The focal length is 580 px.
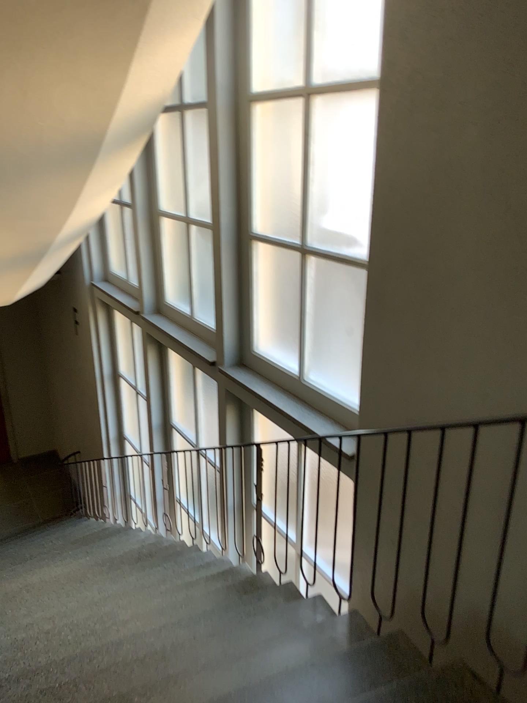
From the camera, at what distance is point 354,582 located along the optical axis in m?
2.58

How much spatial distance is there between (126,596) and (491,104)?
3277 millimetres

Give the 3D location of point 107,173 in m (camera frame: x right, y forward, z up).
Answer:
(-1.12, 4.19, 1.23)

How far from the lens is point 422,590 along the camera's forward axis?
6.86 feet

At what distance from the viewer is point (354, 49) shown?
290 centimetres

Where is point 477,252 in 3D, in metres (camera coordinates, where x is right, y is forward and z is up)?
(0.77, 2.09, 0.33)

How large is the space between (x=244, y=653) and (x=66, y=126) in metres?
2.91

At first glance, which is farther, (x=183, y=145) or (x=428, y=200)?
(x=183, y=145)

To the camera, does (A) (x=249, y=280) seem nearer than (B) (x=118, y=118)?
No

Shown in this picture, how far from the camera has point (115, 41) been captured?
9.23ft

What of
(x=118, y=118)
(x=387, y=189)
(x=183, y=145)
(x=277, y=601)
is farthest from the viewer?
(x=183, y=145)

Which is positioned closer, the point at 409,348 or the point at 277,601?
the point at 409,348

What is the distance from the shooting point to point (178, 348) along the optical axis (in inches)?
195

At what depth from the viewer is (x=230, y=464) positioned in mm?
3996

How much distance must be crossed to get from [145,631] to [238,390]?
5.85 ft

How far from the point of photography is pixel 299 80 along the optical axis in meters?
3.30

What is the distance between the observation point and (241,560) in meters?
3.85

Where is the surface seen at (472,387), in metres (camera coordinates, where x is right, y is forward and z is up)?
(0.80, 2.22, -0.17)

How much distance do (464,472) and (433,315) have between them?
0.63 meters

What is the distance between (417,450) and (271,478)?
101 centimetres

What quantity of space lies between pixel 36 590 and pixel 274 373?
2300 mm

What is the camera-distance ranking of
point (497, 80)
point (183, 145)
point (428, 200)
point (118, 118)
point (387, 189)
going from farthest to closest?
point (183, 145), point (118, 118), point (387, 189), point (428, 200), point (497, 80)

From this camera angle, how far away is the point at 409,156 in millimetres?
2299
